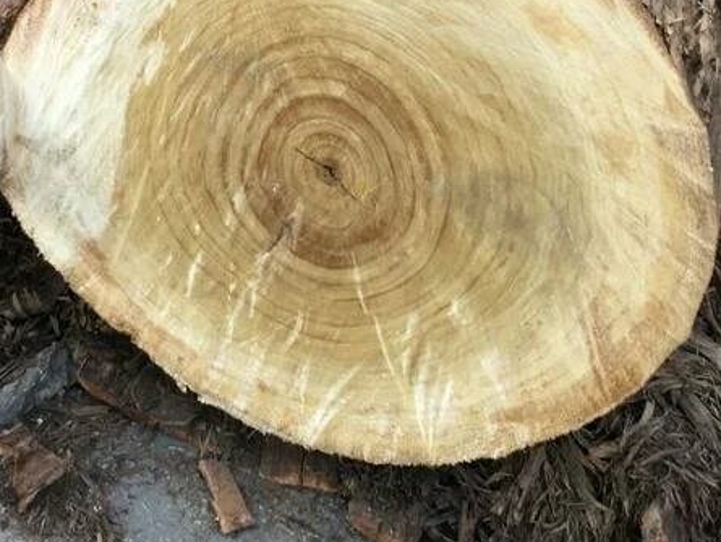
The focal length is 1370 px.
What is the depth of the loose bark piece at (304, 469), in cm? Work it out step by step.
Endpoints: (259, 456), (340, 483)
Actual size: about 13.0 cm
Apparent size = sqrt((340 - 259)^2 + (483 - 456)^2) = 85 px
Depth = focal length * actual size / apparent size = 1370 * 13.0 / 85 = 209.5 cm
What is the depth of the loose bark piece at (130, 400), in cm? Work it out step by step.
Endpoints: (75, 357), (200, 427)
Actual size: about 22.3 cm
Apparent size = sqrt((200 - 75)^2 + (427 - 357)^2) = 143 px
Depth = focal length * actual size / apparent size = 1370 * 22.3 / 143 = 213.6 cm
